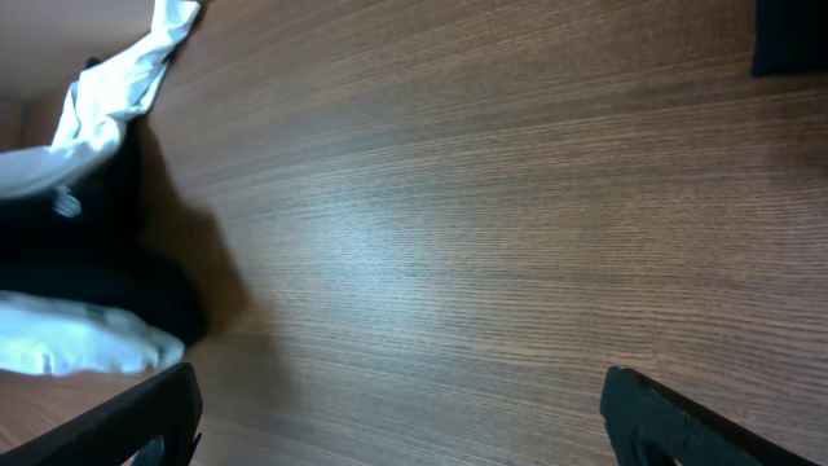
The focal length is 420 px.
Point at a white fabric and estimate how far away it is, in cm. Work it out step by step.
Location: (65, 337)
Edge pixels: (84, 369), (94, 305)
Span in pixels = sqrt((94 - 84)^2 + (369 - 305)^2) = 65 px
Physical span ≈ 5.3 cm
Distance = focal length * physical span / span in pixels = 420 * 5.3 / 65 = 34.2 cm
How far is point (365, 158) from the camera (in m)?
0.339
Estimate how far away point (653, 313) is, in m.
0.221
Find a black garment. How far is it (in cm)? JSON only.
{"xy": [806, 49], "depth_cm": 20.1}
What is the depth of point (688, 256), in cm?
21.7
